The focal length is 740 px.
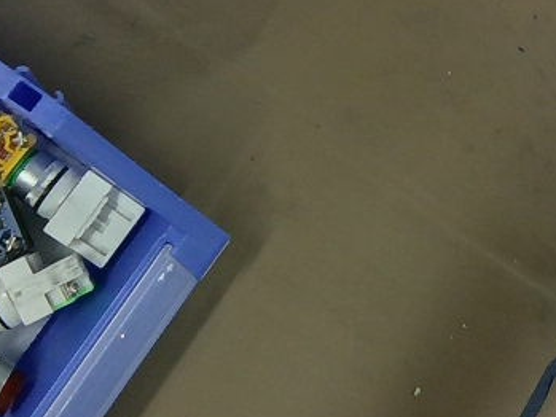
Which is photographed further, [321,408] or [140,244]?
[321,408]

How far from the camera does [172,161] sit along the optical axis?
0.42m

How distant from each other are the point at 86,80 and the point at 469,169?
23.5 cm

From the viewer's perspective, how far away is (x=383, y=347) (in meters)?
0.45

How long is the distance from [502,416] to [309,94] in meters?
0.23

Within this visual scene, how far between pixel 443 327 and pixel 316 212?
4.22 inches

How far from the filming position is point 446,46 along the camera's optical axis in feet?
1.48

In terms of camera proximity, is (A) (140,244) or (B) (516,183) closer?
(A) (140,244)

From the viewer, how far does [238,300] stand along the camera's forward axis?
1.420 feet

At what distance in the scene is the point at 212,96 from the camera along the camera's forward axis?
1.400ft

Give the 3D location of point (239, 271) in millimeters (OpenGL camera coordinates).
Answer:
(-22, -37, -433)

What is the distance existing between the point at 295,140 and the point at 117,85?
0.11 metres

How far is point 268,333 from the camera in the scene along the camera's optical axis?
17.19 inches

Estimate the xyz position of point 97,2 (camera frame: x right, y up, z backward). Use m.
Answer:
(-0.102, 0.117, -0.414)

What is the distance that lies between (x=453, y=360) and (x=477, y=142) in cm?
13.6

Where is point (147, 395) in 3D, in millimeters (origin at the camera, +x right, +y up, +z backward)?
(-74, -106, -426)

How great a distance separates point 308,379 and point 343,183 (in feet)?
0.39

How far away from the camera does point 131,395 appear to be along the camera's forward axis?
0.42 m

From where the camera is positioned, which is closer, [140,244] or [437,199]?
[140,244]

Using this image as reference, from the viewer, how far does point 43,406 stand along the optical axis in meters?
0.33

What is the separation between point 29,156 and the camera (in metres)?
0.34
